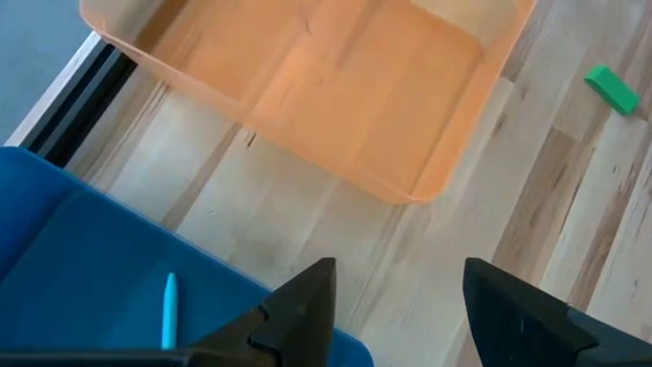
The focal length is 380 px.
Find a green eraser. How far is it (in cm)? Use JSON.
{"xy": [615, 92], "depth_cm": 32.9}
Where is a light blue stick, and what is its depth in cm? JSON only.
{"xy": [170, 290], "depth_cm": 26.3}
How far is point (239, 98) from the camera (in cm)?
29.8
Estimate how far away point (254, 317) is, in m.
0.07
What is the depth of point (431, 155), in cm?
30.8
